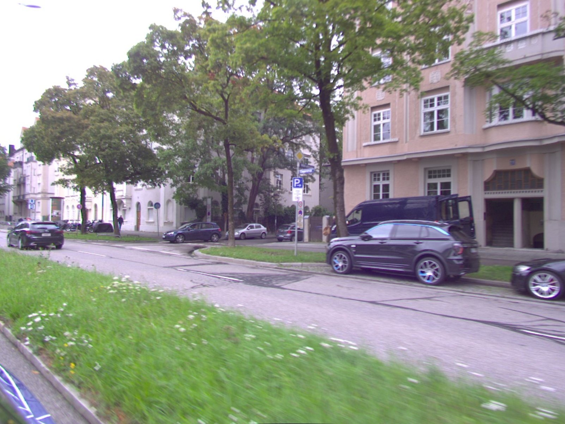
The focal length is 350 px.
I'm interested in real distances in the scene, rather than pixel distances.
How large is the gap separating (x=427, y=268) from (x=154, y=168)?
22285mm

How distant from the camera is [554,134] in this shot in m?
14.9

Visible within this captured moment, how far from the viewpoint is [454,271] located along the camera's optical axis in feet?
28.0

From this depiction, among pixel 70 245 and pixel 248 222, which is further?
pixel 248 222

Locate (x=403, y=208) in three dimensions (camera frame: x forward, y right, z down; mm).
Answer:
(15503, 5367, -157)

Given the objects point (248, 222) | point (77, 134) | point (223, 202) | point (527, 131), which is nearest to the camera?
point (527, 131)

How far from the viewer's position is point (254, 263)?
13407 millimetres

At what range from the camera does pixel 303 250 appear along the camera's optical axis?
62.0 feet

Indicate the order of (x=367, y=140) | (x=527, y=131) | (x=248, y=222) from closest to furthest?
(x=527, y=131) < (x=367, y=140) < (x=248, y=222)

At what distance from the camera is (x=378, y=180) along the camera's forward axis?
21.2 meters

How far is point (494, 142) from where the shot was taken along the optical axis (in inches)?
640

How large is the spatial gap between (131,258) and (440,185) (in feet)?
50.9

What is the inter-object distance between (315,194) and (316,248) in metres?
30.7

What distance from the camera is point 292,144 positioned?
37.8m

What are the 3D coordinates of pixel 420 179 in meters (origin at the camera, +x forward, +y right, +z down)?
(18.93, 7.53, -1.71)

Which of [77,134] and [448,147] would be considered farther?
[77,134]

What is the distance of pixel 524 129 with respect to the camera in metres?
15.4

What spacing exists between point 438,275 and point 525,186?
34.7 ft

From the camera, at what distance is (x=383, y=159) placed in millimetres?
20048

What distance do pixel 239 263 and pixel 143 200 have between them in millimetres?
30903

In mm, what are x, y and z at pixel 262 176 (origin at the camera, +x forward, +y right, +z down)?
(36744, -2075, -3608)

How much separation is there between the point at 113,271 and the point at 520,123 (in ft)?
57.3

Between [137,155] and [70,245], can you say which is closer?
[70,245]
